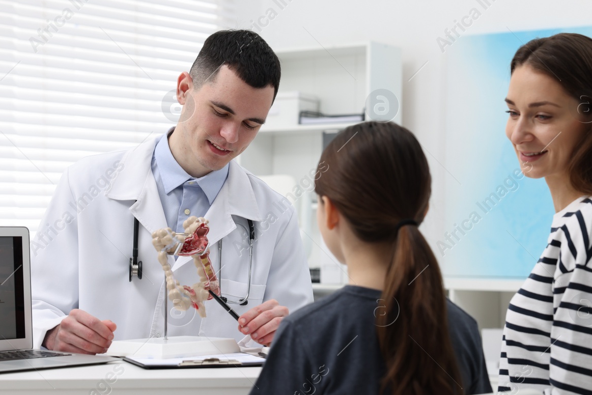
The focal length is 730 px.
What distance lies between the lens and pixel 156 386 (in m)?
1.21

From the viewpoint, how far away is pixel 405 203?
1.13 metres

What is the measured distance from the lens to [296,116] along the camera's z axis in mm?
3732

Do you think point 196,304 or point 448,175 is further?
point 448,175

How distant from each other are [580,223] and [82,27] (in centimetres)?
260

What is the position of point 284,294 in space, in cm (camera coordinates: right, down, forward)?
(-3, 27, 204)

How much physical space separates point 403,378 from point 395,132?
0.37 metres

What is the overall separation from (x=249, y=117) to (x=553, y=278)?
3.09 ft

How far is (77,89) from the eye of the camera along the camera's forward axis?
3222mm

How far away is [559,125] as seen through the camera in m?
1.39

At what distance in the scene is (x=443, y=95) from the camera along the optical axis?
3696mm

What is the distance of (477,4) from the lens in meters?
3.63

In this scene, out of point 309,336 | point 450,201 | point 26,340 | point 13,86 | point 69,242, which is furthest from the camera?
point 450,201

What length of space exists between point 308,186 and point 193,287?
2.35 meters

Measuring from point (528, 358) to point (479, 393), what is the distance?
14cm

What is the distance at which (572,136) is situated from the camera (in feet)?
4.52

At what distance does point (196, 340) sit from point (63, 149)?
1.96 m

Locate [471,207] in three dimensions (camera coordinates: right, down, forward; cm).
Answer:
(85, 5, 353)

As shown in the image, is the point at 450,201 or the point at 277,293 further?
the point at 450,201

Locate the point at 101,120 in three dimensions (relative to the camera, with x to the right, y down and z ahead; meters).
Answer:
(-0.89, -0.35, 3.32)

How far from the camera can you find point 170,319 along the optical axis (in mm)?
1851

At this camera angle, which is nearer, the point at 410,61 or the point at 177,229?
the point at 177,229

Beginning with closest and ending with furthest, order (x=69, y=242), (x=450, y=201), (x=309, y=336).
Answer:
(x=309, y=336)
(x=69, y=242)
(x=450, y=201)
